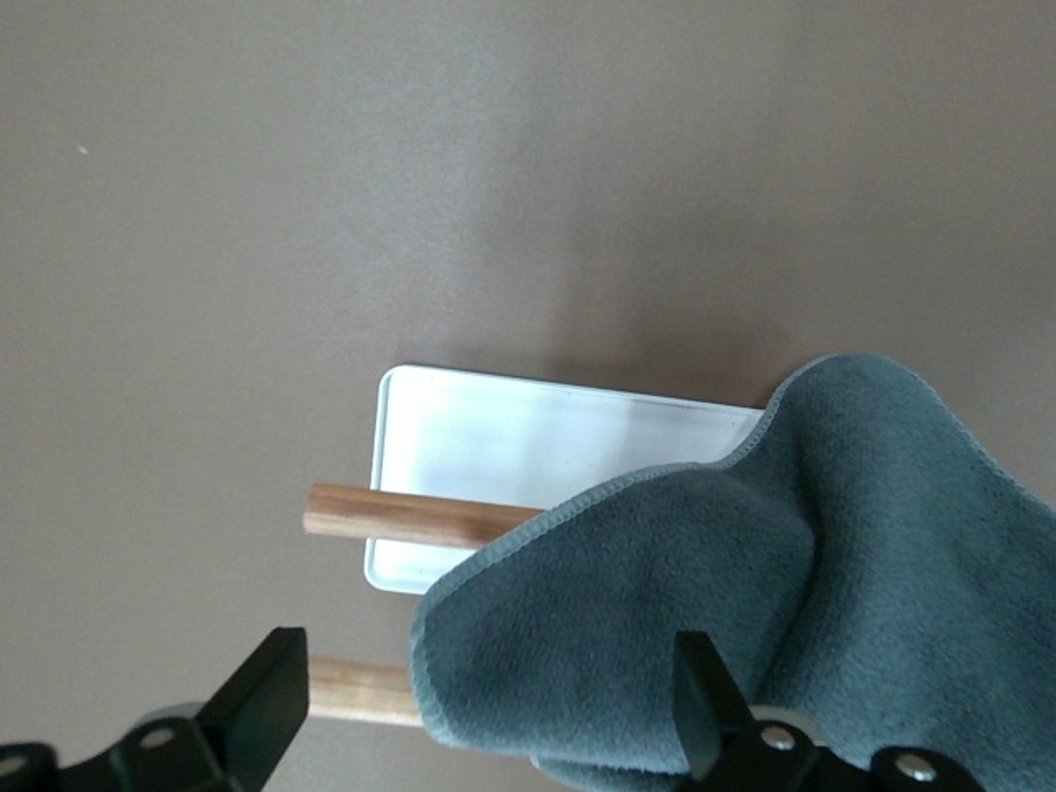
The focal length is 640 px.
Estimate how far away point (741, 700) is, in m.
0.118
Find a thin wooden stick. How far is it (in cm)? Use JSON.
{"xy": [353, 512], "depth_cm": 18.4}
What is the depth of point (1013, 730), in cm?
16.1
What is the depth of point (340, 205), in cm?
26.9
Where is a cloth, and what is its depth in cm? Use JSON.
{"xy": [860, 560], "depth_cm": 17.4}
